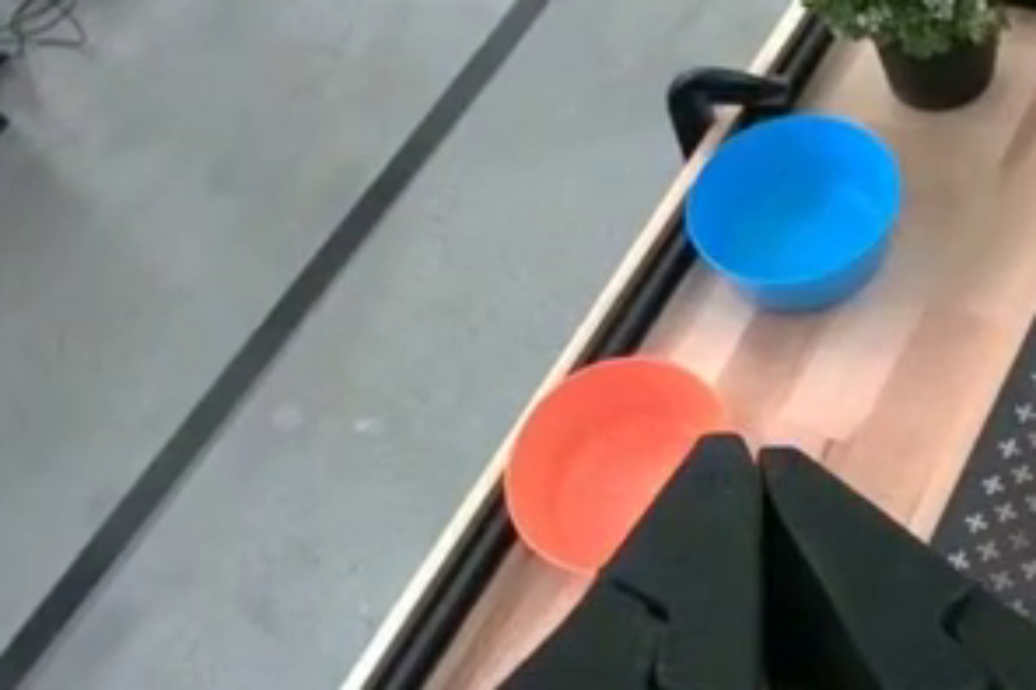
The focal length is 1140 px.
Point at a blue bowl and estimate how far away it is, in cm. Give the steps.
Position in the image: (799, 190)
Edge pixels: (732, 283), (867, 132)
Apparent size = √((867 - 732)² + (283 - 132)²) = 203 px
True size ≈ 11.7 cm
Depth = focal length · true size / apparent size = 1140 · 11.7 / 203 = 65.7 cm
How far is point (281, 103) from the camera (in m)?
2.261
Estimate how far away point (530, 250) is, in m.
1.857
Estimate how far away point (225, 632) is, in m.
1.601
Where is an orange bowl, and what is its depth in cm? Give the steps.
Position in the image: (621, 422)
Edge pixels: (524, 537), (673, 366)
Apparent size = √((673 - 524)² + (537 - 366)²) = 227 px
True size ≈ 11.7 cm
Depth = focal length · true size / apparent size = 1140 · 11.7 / 227 = 58.8 cm
